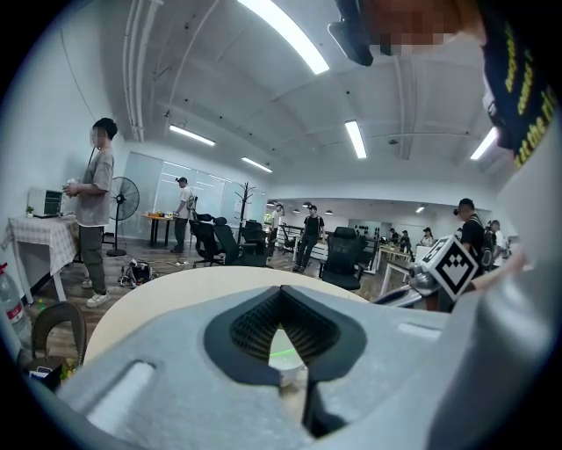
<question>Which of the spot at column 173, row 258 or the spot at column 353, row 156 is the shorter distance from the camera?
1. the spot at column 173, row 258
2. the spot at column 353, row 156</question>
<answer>1</answer>
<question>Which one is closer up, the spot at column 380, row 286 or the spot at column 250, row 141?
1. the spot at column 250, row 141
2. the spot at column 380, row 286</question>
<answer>2</answer>
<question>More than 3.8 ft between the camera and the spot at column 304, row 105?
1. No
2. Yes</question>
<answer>2</answer>
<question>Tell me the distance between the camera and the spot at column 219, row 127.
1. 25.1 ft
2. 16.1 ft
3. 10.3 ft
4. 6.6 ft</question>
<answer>3</answer>
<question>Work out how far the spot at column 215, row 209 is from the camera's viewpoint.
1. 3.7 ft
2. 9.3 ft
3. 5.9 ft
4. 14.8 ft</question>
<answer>4</answer>
